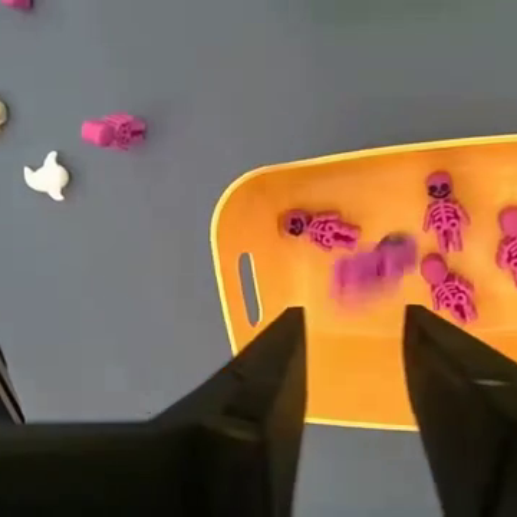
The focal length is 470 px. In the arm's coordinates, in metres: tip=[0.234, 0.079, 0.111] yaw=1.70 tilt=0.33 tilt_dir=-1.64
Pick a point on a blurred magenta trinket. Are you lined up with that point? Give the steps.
Blurred magenta trinket: pixel (371, 269)
Going straight down, the gripper lands at: (411, 231)
Gap right in the picture ≈ -0.018 m
Gap up in the picture ≈ -0.020 m
Picture right, in the arm's axes = (cos(yaw), sin(yaw)) = (cos(1.70), sin(1.70)) = (-0.129, 0.992)
Picture up, in the arm's axes = (-sin(yaw), cos(yaw)) = (-0.992, -0.129)
Move = gap right × picture right + gap up × picture up = -0.018 × (-0.129, 0.992) + (-0.020) × (-0.992, -0.129) = (0.022, -0.015) m
Goal = tip + move = (0.234, 0.079) + (0.022, -0.015) = (0.256, 0.064) m
Length of the move = √(0.022² + (-0.015)²) = 0.027 m
Lined up (within 0.02 m)? 0.027 ≥ 0.02, so no
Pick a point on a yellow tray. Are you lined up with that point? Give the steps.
Yellow tray: pixel (455, 144)
Going straight down, the gripper lands at: (411, 231)
Gap right in the picture ≈ 0.016 m
Gap up in the picture ≈ 0.040 m
Picture right, in the arm's axes = (cos(yaw), sin(yaw)) = (cos(1.70), sin(1.70)) = (-0.129, 0.992)
Picture up, in the arm's axes = (-sin(yaw), cos(yaw)) = (-0.992, -0.129)
Move = gap right × picture right + gap up × picture up = 0.016 × (-0.129, 0.992) + 0.040 × (-0.992, -0.129) = (-0.042, 0.011) m
Goal = tip + move = (0.234, 0.079) + (-0.042, 0.011) = (0.192, 0.090) m
Length of the move = √((-0.042)² + 0.011²) = 0.043 m
Lined up (within 0.02 m)? 0.043 ≥ 0.02, so no
